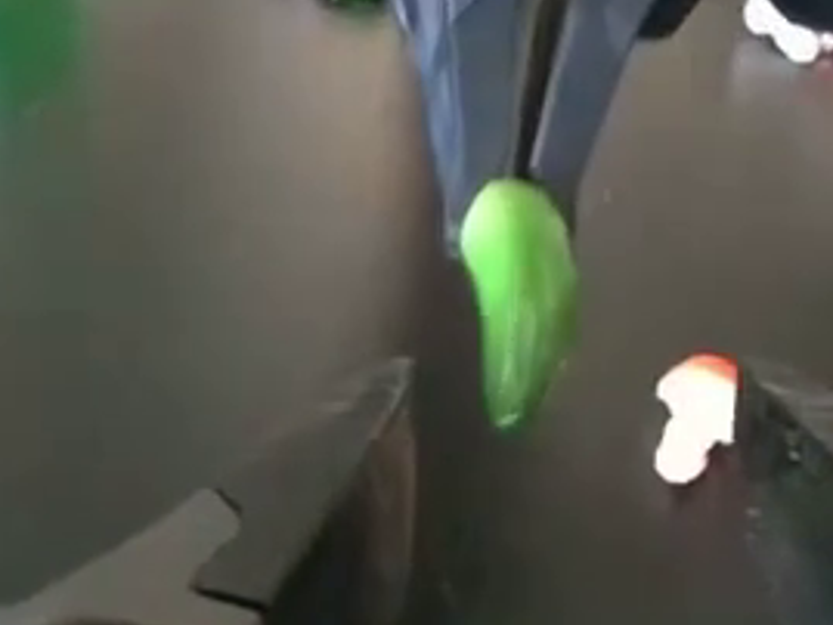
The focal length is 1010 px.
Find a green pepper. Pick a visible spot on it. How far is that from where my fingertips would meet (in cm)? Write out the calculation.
Where the fingertips would meet: pixel (588, 412), depth ≈ 11.0 cm
Green pepper: pixel (521, 261), depth ≈ 14.1 cm
Ahead = object depth - fingertip depth = 14.1 - 11.0 = 3.1 cm
Right of the fingertips ≈ -0.6 cm
Down from the fingertips ≈ -1.6 cm
Distance = sqrt(ahead^2 + right^2 + down^2) = sqrt(3.1^2 + (-0.6)^2 + (-1.6)^2) = 3.5 cm
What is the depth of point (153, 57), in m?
0.38
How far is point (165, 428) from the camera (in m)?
0.25
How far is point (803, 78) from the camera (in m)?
0.44
